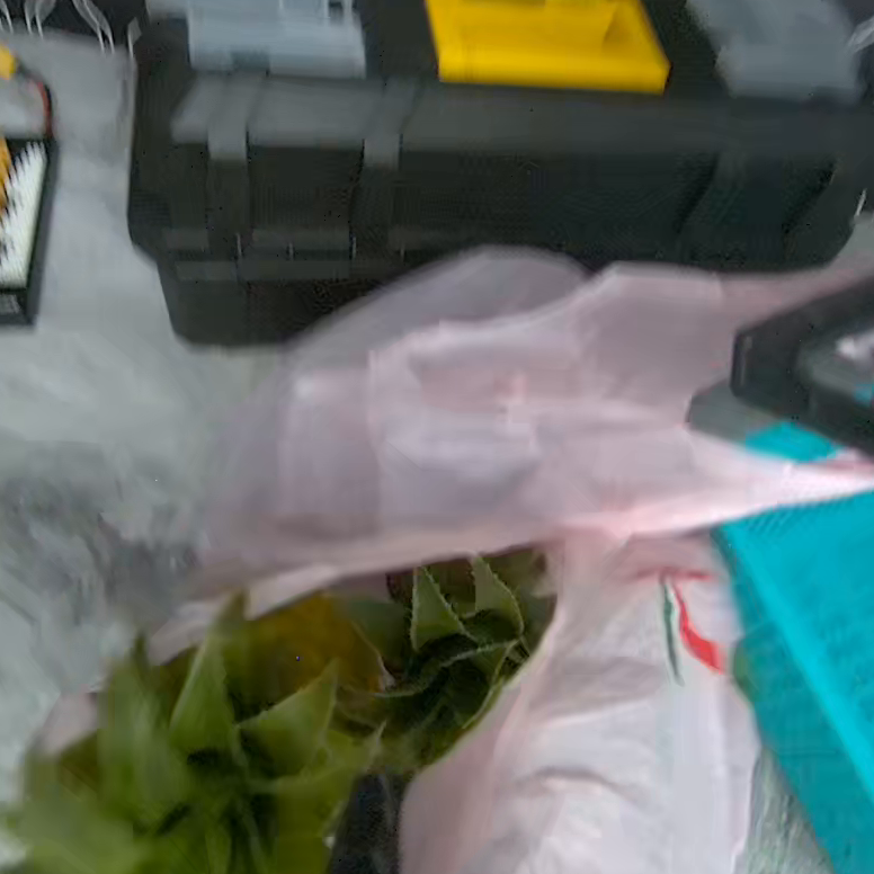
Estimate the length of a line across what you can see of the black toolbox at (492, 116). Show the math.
True size ≈ 39.3 cm
Opposite edges: (134, 116), (870, 116)
Apparent size = 870 - 134 = 736 px
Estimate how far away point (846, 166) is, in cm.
40.6
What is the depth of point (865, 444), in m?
0.165
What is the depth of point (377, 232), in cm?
36.0
